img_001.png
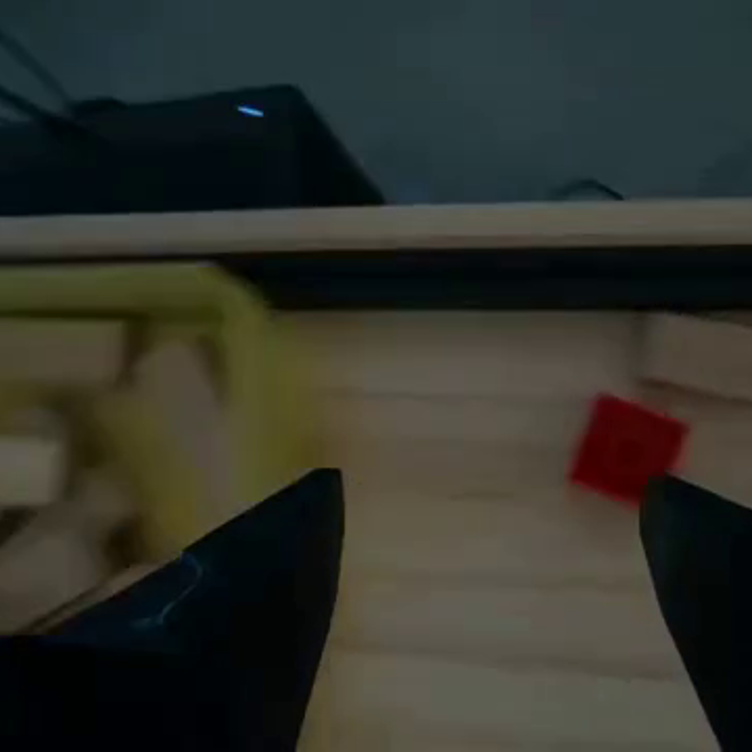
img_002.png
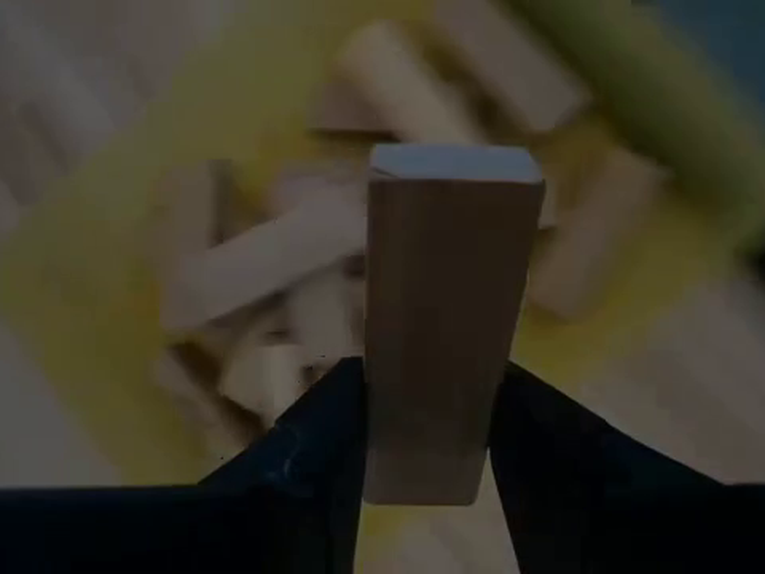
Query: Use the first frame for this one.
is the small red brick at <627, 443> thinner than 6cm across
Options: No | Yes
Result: Yes
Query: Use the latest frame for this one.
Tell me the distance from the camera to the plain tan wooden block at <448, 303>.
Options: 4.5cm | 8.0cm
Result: 8.0cm
